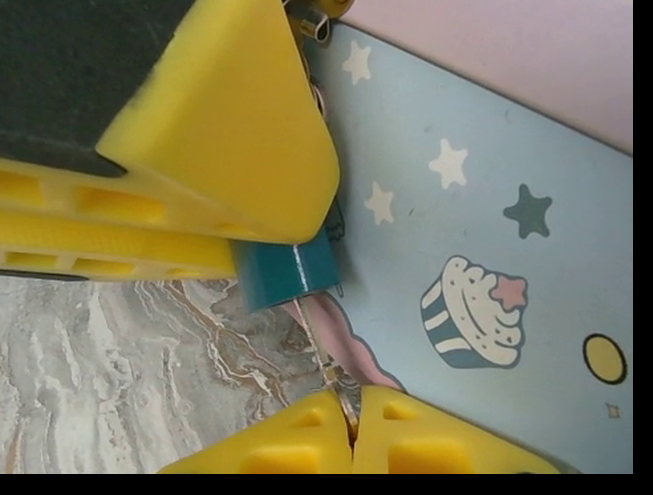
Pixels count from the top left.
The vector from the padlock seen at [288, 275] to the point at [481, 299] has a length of 0.031 m.
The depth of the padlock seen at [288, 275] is 0.086 m.
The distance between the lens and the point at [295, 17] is 0.085 m.
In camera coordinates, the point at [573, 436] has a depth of 0.069 m.
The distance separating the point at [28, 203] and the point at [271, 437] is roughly 0.044 m.
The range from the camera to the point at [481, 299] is 0.076 m.
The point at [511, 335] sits 0.074 m from the camera.
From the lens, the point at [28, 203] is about 0.058 m away.
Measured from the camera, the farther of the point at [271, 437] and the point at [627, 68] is the point at [271, 437].
